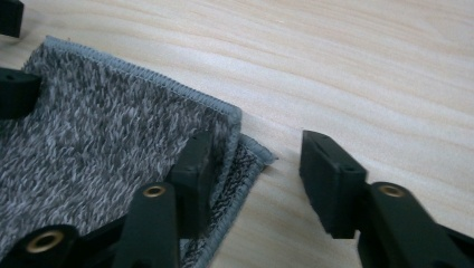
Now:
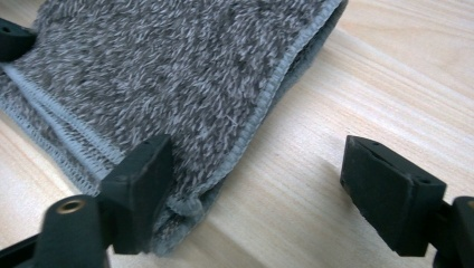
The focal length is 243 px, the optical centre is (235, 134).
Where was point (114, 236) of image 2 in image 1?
on the gripper
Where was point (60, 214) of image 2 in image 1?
on the gripper
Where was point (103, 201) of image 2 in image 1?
on the gripper
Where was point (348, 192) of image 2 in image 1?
on the gripper
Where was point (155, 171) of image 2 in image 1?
on the gripper
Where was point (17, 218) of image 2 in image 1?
out of view
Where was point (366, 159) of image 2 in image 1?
on the gripper
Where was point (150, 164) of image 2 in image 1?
on the gripper
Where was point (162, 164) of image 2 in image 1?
on the gripper
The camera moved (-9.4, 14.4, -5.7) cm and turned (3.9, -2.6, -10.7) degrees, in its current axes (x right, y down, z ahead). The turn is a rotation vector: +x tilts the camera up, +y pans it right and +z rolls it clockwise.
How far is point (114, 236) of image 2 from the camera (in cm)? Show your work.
In image 1: it moves with the camera, so can't triangulate
Depth ≈ 6.1 cm
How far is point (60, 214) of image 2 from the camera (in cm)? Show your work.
In image 1: it moves with the camera, so can't triangulate
Depth ≈ 5.3 cm
